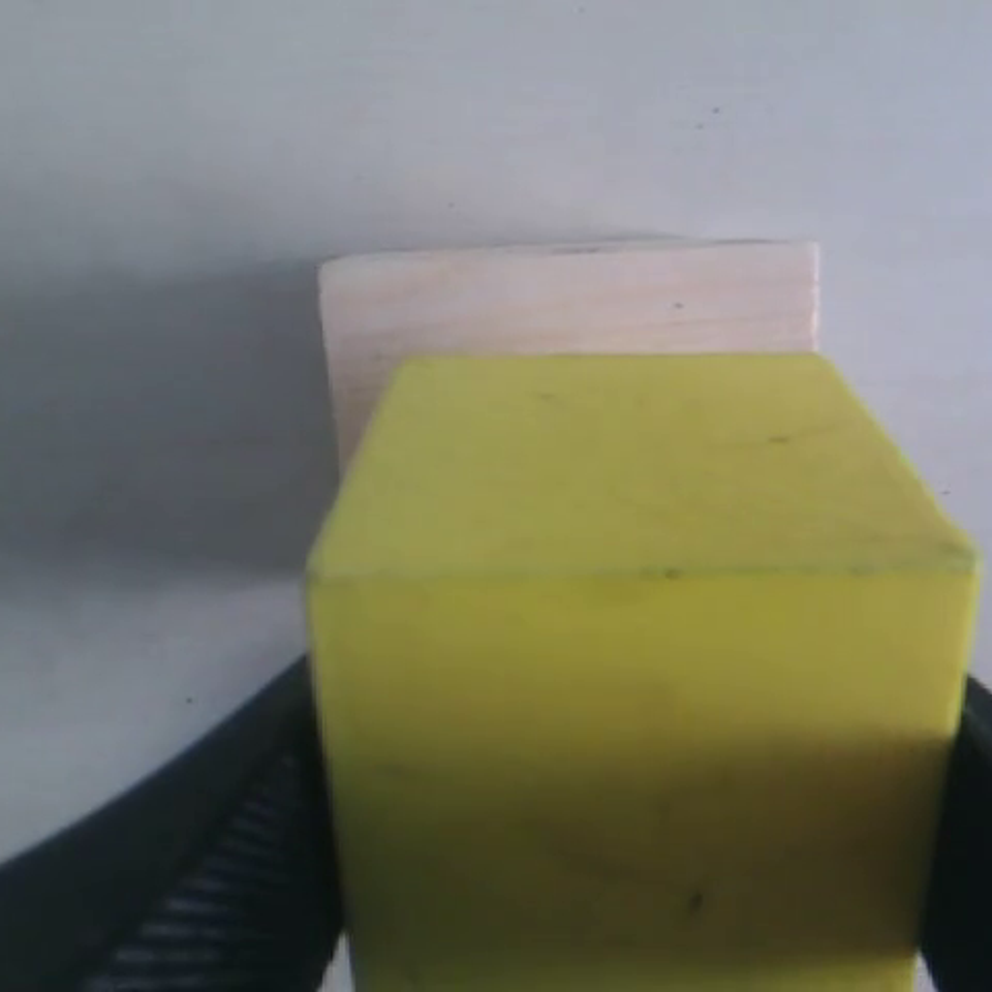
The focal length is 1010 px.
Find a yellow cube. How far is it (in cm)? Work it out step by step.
Location: (643, 604)
Endpoints: (315, 673), (962, 673)
Apparent span = 962 - 315 = 647 px
Actual span ≈ 5.5 cm
Depth = focal length * actual span / apparent span = 1010 * 5.5 / 647 = 8.6 cm
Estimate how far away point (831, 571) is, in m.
0.083
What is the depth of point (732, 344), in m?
0.165
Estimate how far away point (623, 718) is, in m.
0.088
